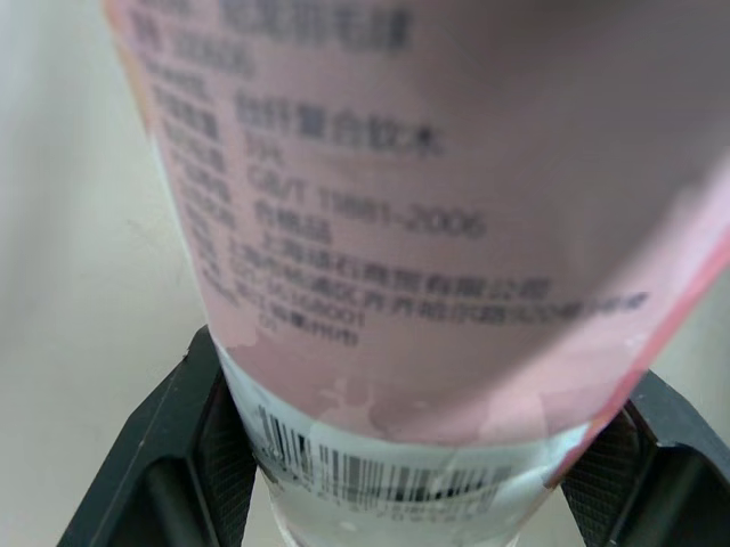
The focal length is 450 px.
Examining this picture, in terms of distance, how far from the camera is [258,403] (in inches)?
2.38

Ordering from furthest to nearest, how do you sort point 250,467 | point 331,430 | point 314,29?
point 250,467 > point 331,430 > point 314,29

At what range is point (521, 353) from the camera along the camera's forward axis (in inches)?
2.02

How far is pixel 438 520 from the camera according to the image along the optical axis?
6.2 centimetres

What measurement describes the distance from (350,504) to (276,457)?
0.49 inches

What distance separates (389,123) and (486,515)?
0.057 m

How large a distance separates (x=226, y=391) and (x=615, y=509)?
0.061m

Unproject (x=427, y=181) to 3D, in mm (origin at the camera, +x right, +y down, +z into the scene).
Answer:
(5, -8, 39)

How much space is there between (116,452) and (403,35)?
62 millimetres

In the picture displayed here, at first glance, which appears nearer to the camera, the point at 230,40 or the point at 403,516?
the point at 230,40

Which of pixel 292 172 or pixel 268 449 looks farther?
pixel 268 449

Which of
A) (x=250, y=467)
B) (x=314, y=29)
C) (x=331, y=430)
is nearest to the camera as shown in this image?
(x=314, y=29)

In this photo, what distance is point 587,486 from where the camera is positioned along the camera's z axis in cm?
7.2

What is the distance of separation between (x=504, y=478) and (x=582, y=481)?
2.3 cm

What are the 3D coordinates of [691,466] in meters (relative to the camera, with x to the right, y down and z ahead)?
(0.043, 0.026, 0.058)

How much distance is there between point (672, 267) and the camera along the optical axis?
4.8cm

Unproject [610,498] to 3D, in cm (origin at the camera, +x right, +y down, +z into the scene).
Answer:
(3.6, 3.4, 6.6)

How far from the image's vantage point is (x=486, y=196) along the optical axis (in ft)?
0.129

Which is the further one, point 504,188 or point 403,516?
point 403,516

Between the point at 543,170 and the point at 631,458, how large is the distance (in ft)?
0.155

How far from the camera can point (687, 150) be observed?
0.040 metres

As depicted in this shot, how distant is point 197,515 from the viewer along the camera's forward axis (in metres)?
0.063

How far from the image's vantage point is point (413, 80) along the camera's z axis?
0.035m
